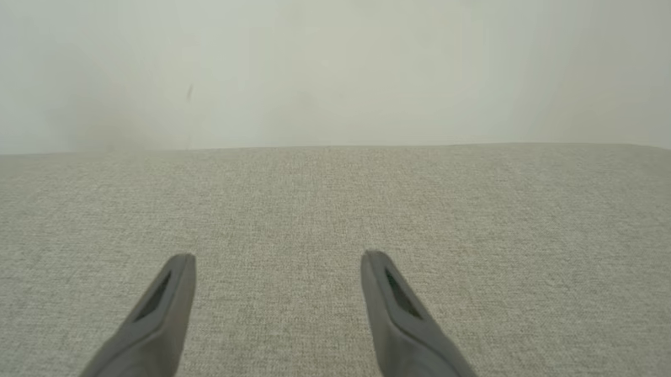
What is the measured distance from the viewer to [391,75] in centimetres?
51.3

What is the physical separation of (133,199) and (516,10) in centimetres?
44.2

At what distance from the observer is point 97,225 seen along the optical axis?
225 millimetres

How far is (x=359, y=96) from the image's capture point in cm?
52.0

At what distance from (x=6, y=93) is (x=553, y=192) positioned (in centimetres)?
60.0

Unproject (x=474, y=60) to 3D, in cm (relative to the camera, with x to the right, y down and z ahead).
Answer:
(15.6, -14.2, 51.1)

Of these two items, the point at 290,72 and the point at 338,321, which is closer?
the point at 338,321

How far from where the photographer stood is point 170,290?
0.090 meters

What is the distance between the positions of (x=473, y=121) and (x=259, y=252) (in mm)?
408

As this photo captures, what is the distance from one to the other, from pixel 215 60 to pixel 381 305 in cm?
46.2

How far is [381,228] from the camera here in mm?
233

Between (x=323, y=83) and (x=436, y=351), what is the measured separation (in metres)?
0.460

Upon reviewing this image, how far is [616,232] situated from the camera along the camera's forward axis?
0.243 meters

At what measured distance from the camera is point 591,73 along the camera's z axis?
0.525 m

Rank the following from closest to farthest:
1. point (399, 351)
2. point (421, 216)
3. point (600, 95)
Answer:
point (399, 351), point (421, 216), point (600, 95)

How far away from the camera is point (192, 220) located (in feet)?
0.765

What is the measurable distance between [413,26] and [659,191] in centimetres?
29.5

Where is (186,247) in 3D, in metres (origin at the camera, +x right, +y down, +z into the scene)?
(-0.078, 0.031, 0.210)

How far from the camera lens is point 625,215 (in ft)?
0.855

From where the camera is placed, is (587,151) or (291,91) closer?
(587,151)

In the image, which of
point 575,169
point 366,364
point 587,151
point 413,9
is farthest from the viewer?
point 413,9

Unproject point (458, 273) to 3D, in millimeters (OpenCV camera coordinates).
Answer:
(59, 41, 201)

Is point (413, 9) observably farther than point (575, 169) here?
Yes
